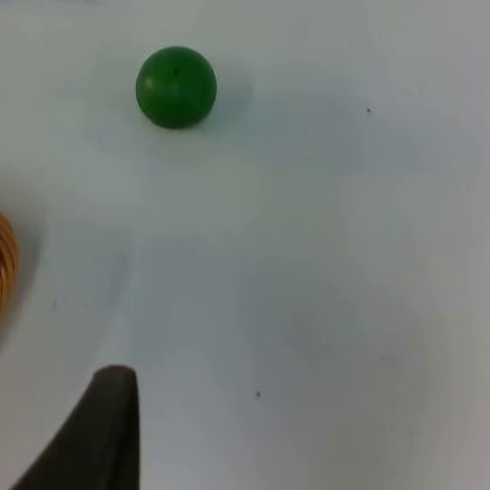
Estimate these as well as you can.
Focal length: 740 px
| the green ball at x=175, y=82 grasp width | 43 mm |
